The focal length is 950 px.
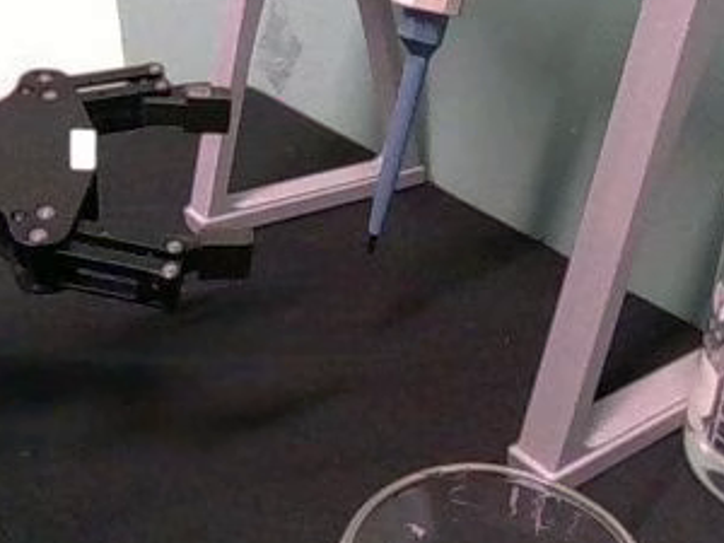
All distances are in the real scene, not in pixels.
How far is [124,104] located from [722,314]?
0.238 m

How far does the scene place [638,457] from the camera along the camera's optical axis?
38.8 centimetres

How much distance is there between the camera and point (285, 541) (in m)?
0.345

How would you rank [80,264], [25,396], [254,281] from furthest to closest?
[254,281], [25,396], [80,264]

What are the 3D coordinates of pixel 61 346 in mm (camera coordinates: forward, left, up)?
(459, 141, -36)

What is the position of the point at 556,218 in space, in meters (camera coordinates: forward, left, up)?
(0.557, -0.115, 0.031)

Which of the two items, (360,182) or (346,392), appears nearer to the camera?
(346,392)

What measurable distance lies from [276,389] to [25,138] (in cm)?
15.7

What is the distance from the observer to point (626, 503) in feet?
1.191

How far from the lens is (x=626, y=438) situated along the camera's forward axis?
382mm

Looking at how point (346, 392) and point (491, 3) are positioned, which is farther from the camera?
point (491, 3)

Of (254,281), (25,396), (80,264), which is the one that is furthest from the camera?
(254,281)

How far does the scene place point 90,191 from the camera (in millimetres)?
330

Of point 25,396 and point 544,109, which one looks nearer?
point 25,396

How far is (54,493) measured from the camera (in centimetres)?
36.8

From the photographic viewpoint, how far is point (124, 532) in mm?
351

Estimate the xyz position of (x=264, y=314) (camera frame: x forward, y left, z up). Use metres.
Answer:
(0.489, 0.049, -0.022)

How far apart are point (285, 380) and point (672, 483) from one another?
175 millimetres

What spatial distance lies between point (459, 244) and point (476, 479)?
1.352 ft

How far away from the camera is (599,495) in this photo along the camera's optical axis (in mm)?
367

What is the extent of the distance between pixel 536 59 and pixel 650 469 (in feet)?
0.838

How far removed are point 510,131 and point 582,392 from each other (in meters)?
0.256

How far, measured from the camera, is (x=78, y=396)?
424mm
